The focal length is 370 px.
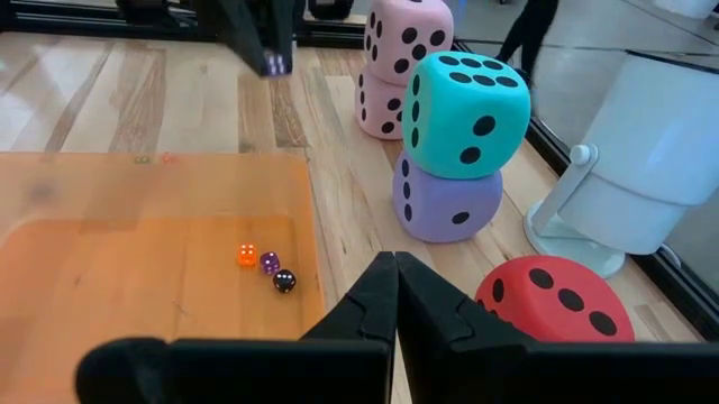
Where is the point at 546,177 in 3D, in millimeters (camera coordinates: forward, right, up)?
(476, 243, 35)

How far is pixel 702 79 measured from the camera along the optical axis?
24.4cm

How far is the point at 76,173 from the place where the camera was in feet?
0.97

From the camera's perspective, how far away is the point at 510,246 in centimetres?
38.0

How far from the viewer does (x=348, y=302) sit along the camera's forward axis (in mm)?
71

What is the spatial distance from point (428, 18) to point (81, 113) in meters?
0.41

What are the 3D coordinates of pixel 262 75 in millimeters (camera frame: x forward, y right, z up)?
(261, -70, 92)

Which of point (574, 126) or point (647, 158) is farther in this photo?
point (574, 126)

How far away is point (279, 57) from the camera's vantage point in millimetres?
259

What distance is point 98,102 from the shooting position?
44.5cm

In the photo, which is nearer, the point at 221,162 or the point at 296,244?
the point at 221,162

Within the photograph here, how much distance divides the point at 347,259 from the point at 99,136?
0.31 m

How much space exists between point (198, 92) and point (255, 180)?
24.2cm

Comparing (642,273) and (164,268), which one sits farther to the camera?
(642,273)

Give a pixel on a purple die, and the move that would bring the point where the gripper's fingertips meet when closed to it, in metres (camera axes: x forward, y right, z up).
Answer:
(445, 204), offset (0.215, 0.065, 0.018)

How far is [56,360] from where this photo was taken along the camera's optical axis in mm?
242

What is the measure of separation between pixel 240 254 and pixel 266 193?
6.3 cm

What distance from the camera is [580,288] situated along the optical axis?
9.76 inches
